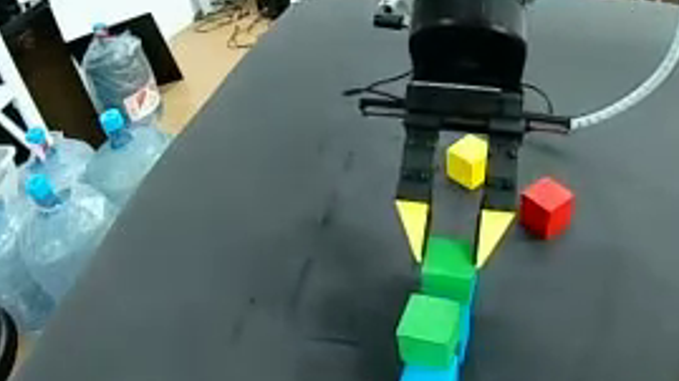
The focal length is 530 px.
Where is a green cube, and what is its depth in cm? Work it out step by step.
Position in the image: (432, 321)
Opposite edges: (423, 367), (435, 297)
Size in the image = √((435 - 423)² + (367 - 297)²) = 71 px
Real size ≈ 4.1 cm
Distance = focal length · real size / size in the image = 530 · 4.1 / 71 = 30.6 cm
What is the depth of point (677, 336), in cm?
31.4
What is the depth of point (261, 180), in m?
0.505
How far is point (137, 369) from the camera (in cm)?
36.7
